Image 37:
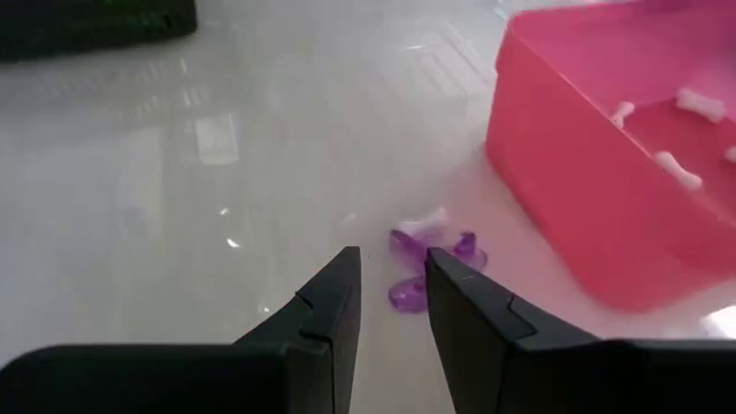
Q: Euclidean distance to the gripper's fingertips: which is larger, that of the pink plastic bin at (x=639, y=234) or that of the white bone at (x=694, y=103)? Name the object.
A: the white bone
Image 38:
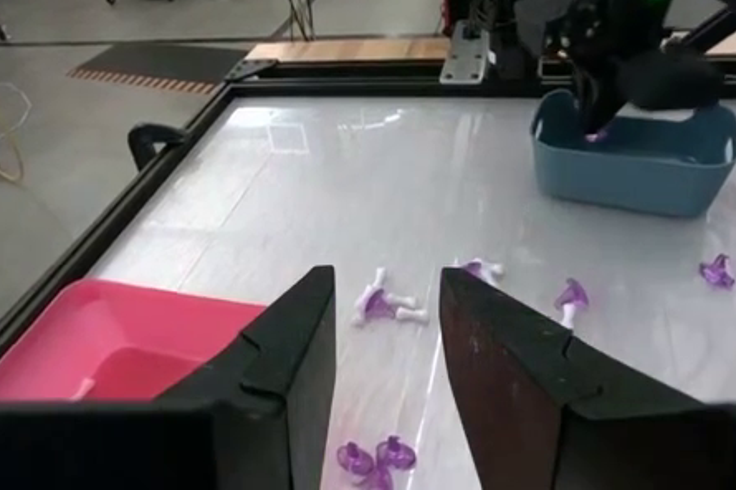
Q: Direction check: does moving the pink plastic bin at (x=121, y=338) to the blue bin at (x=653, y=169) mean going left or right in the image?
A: right
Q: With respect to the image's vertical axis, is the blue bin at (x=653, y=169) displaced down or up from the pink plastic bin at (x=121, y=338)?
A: up
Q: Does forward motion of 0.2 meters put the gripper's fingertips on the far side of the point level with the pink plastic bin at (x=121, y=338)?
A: no
